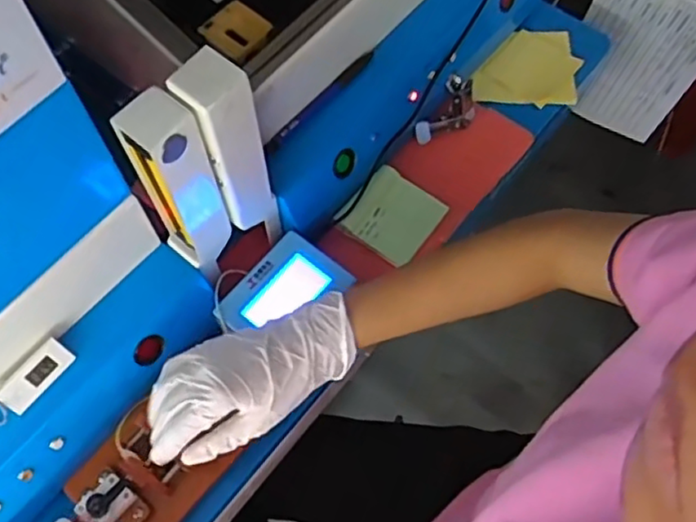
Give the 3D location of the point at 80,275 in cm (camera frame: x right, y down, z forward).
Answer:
(-20.5, 1.1, 48.5)

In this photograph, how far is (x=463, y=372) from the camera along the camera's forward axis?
1.26m

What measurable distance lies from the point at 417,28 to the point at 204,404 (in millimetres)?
393

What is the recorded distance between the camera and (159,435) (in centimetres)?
45.2

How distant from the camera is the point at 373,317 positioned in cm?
49.3

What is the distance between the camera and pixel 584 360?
48.90 inches

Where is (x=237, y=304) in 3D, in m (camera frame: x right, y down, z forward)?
(-0.091, 0.036, 0.530)

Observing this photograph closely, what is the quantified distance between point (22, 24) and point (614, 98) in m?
0.72

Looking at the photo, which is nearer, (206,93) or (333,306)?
(206,93)

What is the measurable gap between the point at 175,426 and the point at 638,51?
2.149 ft

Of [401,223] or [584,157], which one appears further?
[584,157]

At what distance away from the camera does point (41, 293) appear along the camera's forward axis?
474mm

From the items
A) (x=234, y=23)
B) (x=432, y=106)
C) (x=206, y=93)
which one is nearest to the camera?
(x=206, y=93)

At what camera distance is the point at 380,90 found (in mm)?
593

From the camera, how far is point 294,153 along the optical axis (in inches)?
21.97

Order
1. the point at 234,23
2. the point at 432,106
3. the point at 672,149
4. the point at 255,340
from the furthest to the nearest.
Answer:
the point at 672,149 > the point at 432,106 > the point at 234,23 > the point at 255,340

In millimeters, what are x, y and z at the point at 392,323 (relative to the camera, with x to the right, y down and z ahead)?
(34, 48, 494)

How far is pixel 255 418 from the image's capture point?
454 millimetres

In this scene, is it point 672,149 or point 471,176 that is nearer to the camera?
point 471,176

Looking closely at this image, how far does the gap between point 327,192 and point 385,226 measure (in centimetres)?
6.4

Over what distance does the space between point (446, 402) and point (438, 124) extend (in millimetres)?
697

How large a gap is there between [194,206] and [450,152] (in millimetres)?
253

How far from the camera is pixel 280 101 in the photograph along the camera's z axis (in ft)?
1.73
